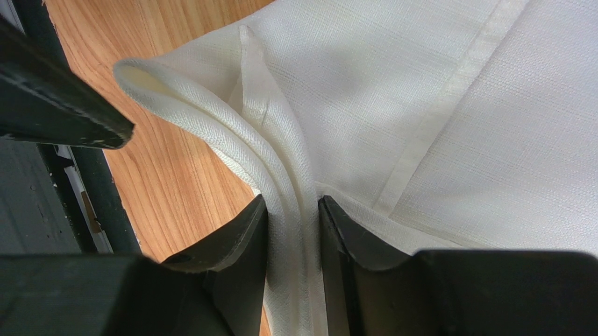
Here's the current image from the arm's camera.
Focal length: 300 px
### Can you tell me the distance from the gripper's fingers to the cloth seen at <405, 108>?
The straight-line distance between the gripper tips and the cloth seen at <405, 108> is 7 cm.

